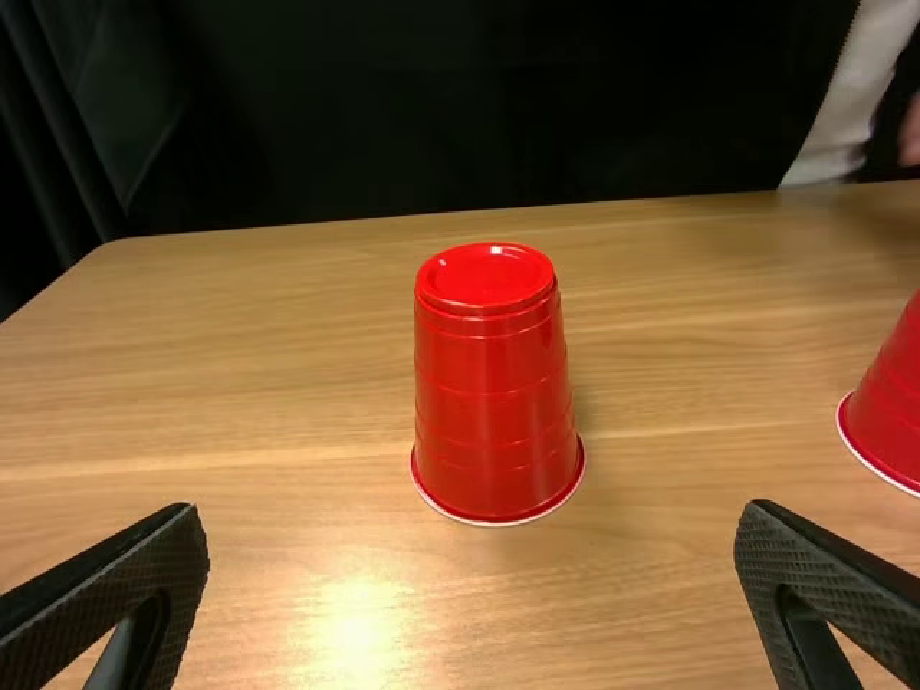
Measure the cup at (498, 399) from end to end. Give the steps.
True span: about 13.5 cm
Edge pixels: (498, 242), (498, 523)
Span in the image = 523 - 242 = 281 px
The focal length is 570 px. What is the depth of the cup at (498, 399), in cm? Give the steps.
Depth = focal length * true span / span in the image = 570 * 13.5 / 281 = 27.4 cm
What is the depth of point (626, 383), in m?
0.354
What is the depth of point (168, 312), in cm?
47.2
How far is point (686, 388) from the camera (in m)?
0.346
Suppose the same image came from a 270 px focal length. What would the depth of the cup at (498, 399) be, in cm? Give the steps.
Depth = focal length * true span / span in the image = 270 * 13.5 / 281 = 13.0 cm
